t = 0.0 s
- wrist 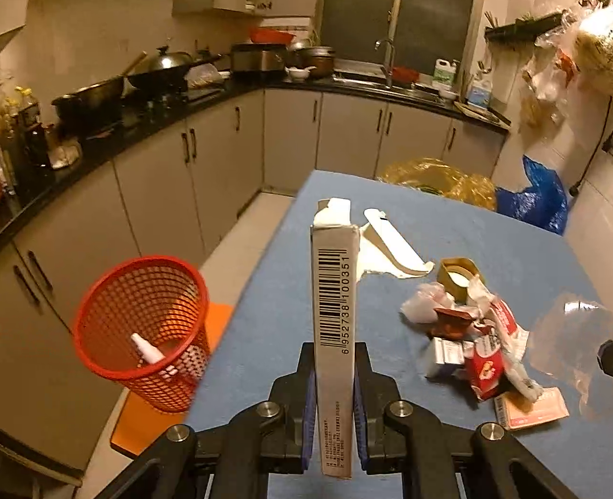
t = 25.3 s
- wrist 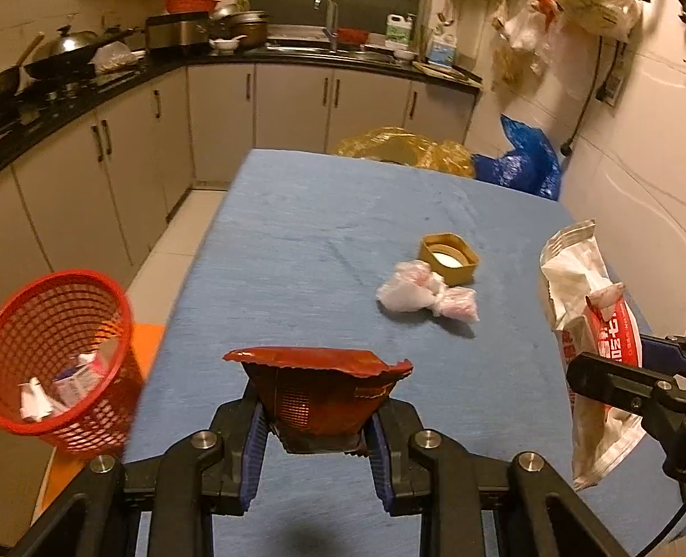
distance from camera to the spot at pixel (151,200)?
1311 mm
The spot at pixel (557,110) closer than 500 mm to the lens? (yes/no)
No
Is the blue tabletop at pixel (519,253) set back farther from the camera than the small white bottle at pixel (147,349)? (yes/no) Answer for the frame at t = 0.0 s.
Yes
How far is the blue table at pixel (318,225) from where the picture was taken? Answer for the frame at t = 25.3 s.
446 mm
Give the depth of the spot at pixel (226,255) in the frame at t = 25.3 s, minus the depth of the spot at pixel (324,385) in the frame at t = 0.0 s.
278 mm
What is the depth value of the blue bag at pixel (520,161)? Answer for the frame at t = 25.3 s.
850 mm
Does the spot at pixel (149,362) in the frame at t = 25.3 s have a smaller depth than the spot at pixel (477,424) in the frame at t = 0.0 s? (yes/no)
No
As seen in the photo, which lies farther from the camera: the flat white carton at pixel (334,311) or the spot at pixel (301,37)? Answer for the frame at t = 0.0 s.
The spot at pixel (301,37)
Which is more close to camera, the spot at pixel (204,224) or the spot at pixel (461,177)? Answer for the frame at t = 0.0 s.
The spot at pixel (461,177)
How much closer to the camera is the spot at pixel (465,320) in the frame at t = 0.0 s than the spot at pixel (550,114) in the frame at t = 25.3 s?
607 mm
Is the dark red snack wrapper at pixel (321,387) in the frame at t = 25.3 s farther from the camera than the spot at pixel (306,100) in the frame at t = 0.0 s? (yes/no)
No
